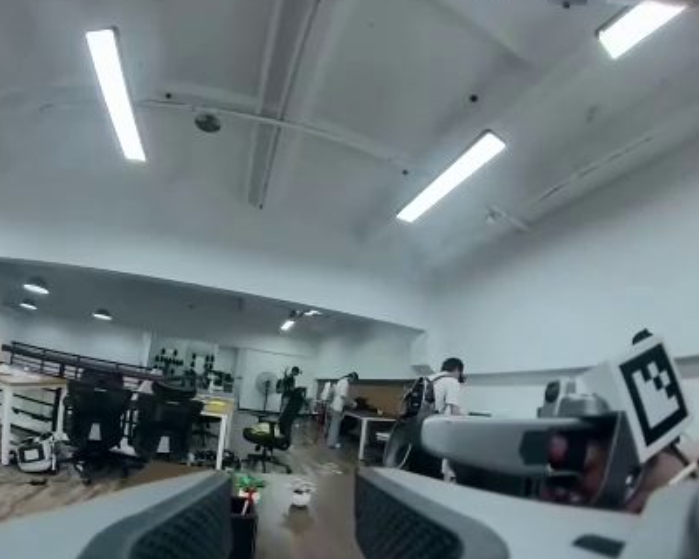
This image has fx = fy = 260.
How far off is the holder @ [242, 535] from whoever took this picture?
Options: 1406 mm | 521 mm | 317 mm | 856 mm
317 mm
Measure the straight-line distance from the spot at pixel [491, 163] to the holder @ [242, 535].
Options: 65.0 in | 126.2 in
126.2 in
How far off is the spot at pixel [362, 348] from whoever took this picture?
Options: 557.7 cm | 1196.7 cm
557.7 cm
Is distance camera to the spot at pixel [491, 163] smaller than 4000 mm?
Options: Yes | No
Yes
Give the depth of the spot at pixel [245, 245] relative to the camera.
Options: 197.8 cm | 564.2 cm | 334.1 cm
334.1 cm
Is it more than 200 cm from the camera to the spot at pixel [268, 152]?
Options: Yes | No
Yes
